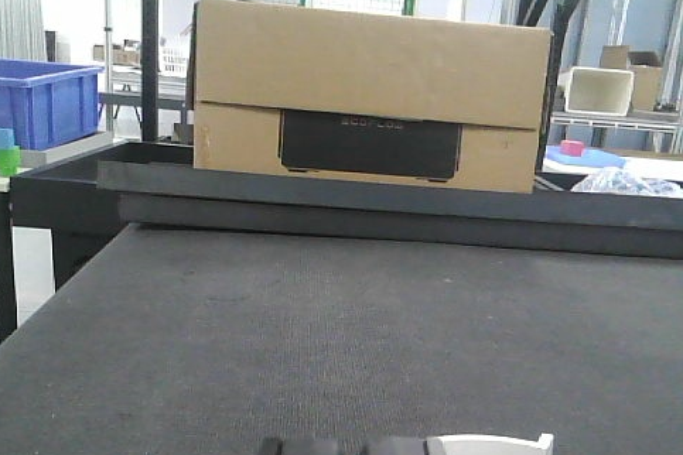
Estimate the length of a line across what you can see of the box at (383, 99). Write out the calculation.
True span ≈ 47.7 cm
Endpoints: (196, 82), (541, 114)
Apparent span = √((541 − 196)² + (114 − 82)²) = 346 px
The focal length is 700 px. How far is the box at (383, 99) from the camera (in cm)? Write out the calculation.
Depth = focal length × true span / apparent span = 700 × 47.7 / 346 = 96.5 cm
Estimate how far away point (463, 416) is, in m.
0.497
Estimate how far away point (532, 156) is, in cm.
96.7
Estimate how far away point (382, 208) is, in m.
0.921
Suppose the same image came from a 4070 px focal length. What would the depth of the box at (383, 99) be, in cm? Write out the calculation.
Depth = focal length × true span / apparent span = 4070 × 47.7 / 346 = 561.1 cm
